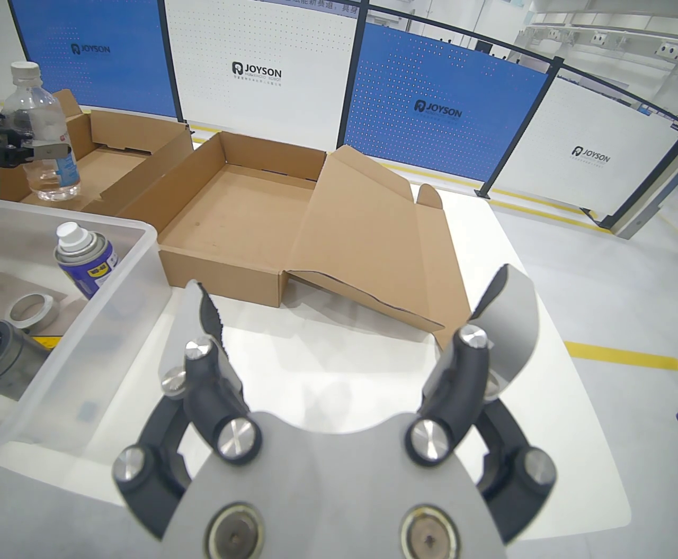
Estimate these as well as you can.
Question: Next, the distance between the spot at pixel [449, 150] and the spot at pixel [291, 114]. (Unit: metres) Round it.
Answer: 1.4

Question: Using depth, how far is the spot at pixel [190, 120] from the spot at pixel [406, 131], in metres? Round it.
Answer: 1.9

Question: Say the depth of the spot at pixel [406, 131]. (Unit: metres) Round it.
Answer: 2.1

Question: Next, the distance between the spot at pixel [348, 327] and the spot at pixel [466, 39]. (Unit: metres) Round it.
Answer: 2.4

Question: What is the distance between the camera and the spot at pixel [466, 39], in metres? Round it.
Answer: 1.7

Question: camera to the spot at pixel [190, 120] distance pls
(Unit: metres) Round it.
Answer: 2.2

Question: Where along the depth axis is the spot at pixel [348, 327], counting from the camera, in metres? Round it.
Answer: 0.3

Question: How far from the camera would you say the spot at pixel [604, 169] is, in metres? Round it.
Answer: 2.0

